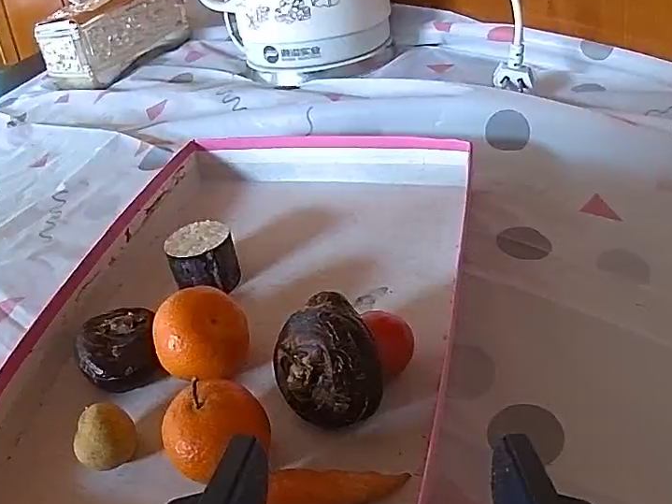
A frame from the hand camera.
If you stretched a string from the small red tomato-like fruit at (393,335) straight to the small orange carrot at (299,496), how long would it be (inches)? Roughly 2.9 inches
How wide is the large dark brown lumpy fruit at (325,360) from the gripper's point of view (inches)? Roughly 1.6 inches
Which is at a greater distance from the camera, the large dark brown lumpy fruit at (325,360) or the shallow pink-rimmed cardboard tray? The shallow pink-rimmed cardboard tray
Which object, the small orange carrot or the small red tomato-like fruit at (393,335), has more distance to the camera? The small red tomato-like fruit
